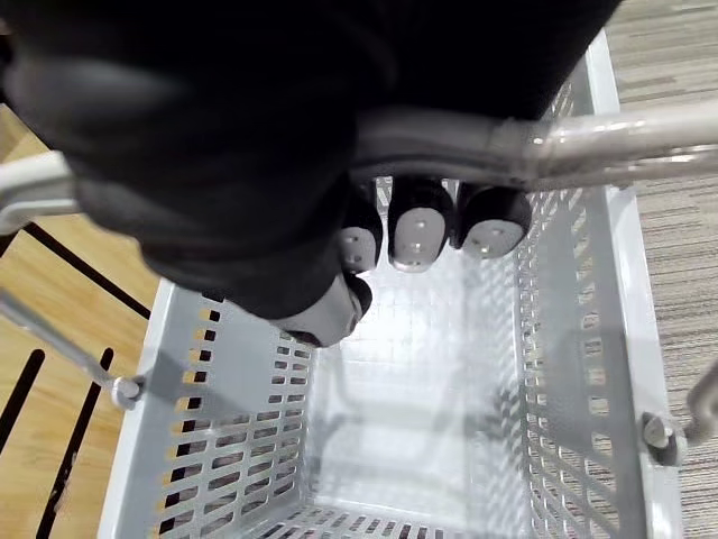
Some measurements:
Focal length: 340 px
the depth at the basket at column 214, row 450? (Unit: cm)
Looks like 25.3 cm.
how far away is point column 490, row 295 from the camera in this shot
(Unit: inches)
The camera is 14.4 in from point column 490, row 295.
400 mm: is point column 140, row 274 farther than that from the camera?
Yep
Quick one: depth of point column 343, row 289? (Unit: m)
It's 0.095 m away.
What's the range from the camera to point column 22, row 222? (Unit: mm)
About 94 mm from the camera.
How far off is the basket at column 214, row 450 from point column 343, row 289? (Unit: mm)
Best guess: 225 mm.
